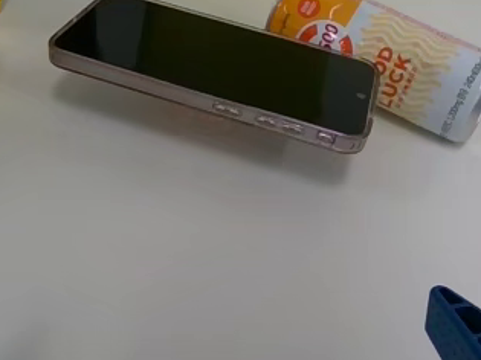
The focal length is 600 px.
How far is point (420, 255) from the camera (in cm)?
27.2
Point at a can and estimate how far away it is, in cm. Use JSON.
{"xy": [423, 77], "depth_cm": 32.4}
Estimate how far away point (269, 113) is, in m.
0.277
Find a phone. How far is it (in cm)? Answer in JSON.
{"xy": [293, 90], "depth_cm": 29.4}
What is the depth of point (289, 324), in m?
0.234
